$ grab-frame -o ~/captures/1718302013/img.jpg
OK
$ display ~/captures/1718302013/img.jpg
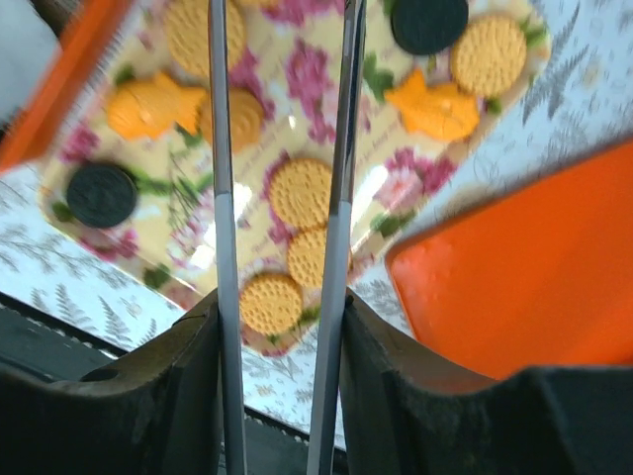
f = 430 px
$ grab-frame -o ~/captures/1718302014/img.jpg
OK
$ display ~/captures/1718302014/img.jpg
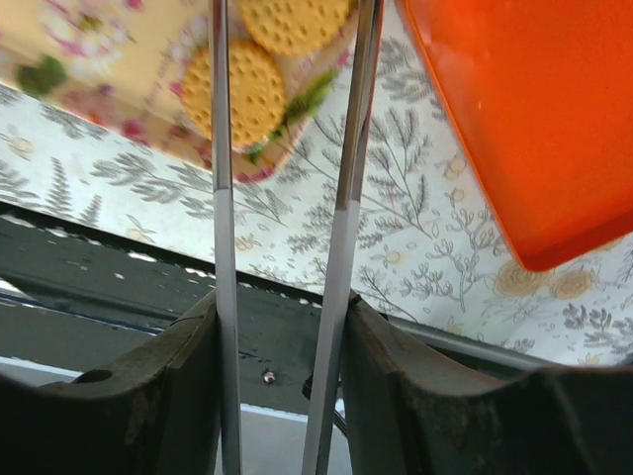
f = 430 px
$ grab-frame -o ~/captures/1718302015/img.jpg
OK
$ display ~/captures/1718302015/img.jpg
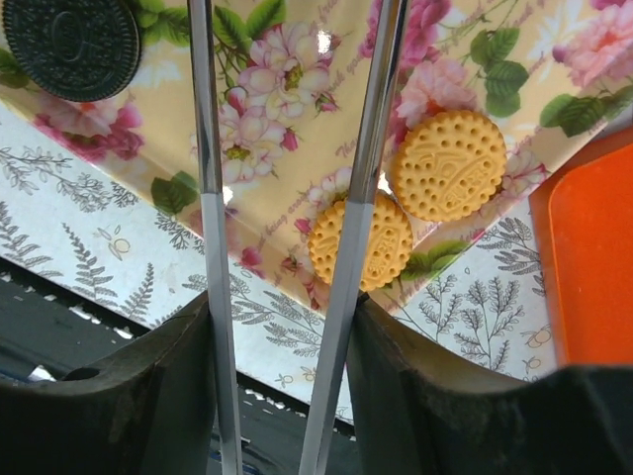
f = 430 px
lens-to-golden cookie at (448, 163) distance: 18.2 cm
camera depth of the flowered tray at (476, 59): 17.4 cm
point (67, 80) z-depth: 15.1 cm
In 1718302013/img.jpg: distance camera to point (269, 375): 35.7 cm
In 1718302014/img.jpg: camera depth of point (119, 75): 19.3 cm
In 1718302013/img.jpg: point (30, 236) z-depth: 28.9 cm
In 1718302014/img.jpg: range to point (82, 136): 20.9 cm
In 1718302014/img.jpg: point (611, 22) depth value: 21.4 cm
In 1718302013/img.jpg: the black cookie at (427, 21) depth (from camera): 26.4 cm
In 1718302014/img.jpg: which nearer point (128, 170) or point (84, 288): point (128, 170)
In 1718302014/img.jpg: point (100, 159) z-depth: 21.8 cm
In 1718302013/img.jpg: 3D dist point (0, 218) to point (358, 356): 30.0 cm
